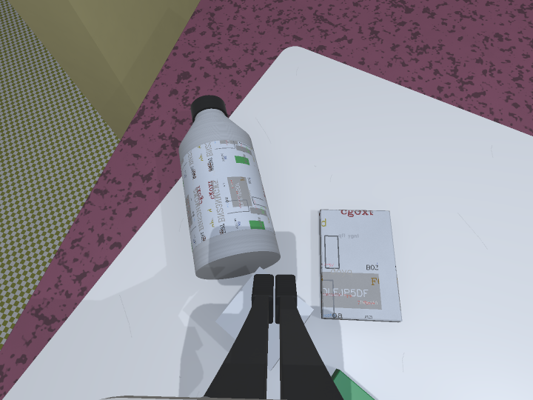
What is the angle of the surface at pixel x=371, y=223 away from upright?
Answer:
90 deg.
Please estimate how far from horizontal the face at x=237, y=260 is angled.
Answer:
90 deg.
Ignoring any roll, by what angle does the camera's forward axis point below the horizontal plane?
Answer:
65 deg.
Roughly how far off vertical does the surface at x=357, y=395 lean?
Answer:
90 deg.
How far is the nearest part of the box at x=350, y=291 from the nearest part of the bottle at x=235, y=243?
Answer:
33 mm.
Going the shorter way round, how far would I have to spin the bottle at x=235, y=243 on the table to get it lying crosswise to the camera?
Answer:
77 deg.
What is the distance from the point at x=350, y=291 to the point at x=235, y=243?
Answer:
92 mm.
